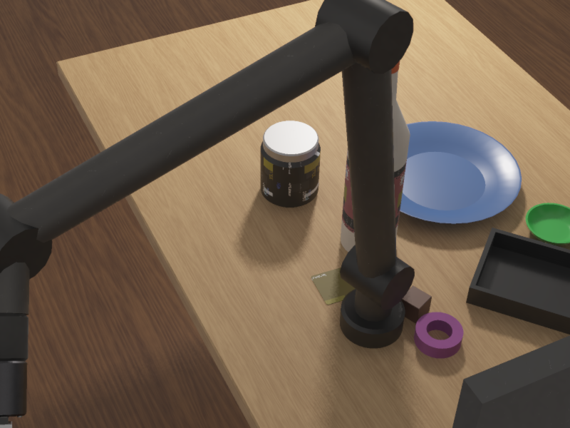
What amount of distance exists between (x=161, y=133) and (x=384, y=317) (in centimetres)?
44.1

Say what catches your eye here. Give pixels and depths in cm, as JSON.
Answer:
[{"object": "plate", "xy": [457, 174], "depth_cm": 144.5}, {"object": "block", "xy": [416, 304], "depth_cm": 122.4}]

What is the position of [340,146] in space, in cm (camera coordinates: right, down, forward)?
(8.5, -10.2, 149.4)

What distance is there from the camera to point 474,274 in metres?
1.262

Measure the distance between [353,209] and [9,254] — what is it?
37.7 cm

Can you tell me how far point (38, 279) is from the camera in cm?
236.5

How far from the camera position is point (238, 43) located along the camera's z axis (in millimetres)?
1693

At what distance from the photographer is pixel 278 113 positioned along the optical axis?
5.087 feet

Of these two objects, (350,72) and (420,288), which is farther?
(420,288)

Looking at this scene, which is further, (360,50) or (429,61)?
(429,61)

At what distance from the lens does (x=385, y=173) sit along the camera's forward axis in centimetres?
100.7

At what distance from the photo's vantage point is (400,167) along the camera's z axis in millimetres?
1226

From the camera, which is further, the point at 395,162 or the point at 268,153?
the point at 268,153

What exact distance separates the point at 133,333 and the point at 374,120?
1420 mm

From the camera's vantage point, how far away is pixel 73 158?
2695 mm

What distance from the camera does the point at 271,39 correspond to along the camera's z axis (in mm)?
1704

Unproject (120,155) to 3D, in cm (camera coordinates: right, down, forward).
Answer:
(-14.7, -5.3, 87.7)

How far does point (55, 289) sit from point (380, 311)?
1.337 m
